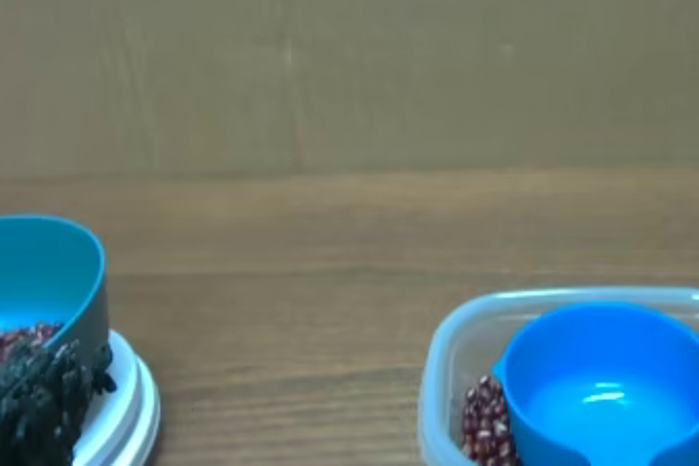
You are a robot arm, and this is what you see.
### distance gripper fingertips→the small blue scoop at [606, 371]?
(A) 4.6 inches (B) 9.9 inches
B

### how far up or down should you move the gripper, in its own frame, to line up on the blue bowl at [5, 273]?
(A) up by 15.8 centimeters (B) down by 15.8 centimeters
B

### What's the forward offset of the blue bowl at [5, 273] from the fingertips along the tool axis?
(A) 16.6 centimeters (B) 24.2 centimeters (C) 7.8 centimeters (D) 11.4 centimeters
B

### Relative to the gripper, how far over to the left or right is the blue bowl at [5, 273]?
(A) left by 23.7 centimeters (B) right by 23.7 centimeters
A

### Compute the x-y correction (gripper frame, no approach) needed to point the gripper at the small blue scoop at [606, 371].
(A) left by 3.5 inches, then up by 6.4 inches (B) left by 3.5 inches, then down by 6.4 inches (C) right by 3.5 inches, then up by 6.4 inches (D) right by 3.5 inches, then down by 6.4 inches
D

